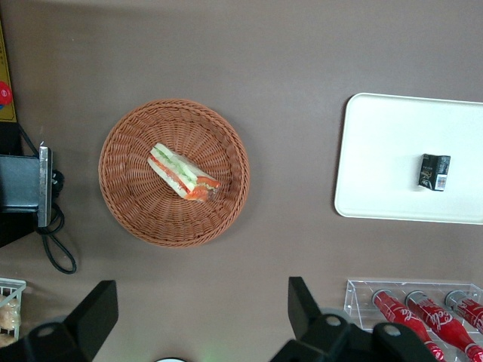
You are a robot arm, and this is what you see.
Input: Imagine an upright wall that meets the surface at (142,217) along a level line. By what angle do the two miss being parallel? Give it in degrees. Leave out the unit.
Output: 51
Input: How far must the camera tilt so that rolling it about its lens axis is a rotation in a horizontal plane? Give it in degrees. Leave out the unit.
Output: 8
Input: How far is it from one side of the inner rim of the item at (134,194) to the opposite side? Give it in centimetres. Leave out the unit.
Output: 28
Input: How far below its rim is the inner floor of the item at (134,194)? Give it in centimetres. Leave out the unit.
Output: 5
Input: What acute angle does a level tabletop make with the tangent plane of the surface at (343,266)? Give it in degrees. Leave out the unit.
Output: 0
